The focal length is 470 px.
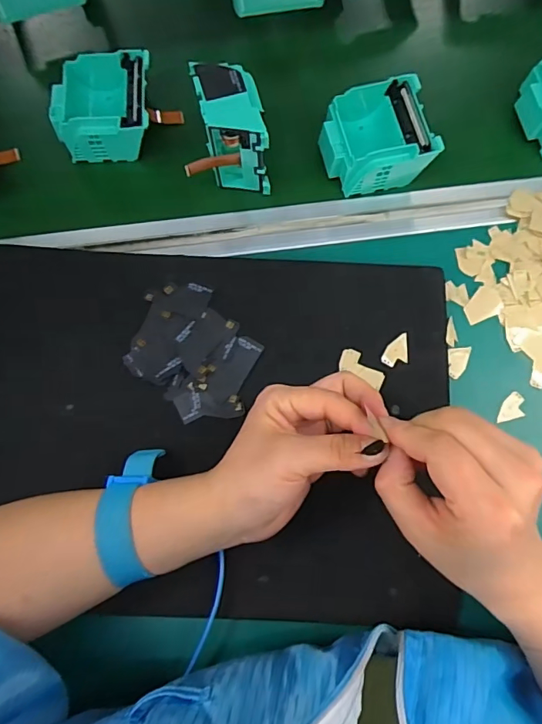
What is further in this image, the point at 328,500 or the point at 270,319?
the point at 270,319

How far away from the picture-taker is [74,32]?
43.1 cm

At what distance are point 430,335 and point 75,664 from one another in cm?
31.3

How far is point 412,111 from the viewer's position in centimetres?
36.2

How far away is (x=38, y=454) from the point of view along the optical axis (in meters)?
0.375

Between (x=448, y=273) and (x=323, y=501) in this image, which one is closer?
(x=323, y=501)

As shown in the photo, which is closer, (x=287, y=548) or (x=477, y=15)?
(x=287, y=548)

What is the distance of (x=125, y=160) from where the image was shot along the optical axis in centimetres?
39.3

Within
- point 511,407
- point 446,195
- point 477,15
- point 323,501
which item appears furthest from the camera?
point 477,15

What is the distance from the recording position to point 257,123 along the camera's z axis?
316 millimetres

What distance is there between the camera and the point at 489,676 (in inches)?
9.34

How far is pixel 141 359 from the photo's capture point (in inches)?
13.24

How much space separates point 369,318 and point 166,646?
0.264m

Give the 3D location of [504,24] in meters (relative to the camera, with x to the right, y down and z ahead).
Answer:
(0.218, -0.315, 0.431)

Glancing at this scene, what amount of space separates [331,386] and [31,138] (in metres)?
0.332

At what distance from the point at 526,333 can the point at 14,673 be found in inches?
14.93

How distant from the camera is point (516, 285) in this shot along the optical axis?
0.354m

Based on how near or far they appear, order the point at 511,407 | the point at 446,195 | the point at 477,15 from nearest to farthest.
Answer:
1. the point at 511,407
2. the point at 446,195
3. the point at 477,15

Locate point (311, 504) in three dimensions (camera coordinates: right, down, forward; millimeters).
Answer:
(27, 92, 306)

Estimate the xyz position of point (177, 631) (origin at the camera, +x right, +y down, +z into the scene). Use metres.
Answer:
(-0.062, 0.180, 0.318)

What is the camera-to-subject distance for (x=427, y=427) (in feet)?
0.752

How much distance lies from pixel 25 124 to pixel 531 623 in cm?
50.7

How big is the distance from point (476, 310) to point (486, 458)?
0.174 meters
